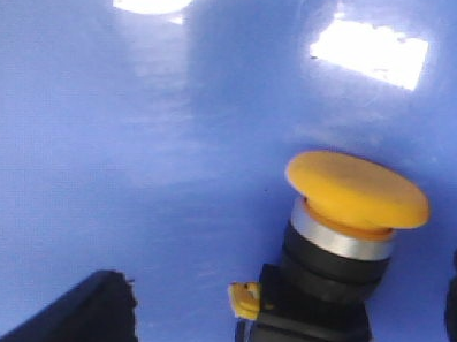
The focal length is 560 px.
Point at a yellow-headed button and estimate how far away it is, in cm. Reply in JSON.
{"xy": [351, 192], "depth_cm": 13.6}
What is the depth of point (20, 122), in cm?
16.0
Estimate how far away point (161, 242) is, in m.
0.170
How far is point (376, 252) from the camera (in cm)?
14.0
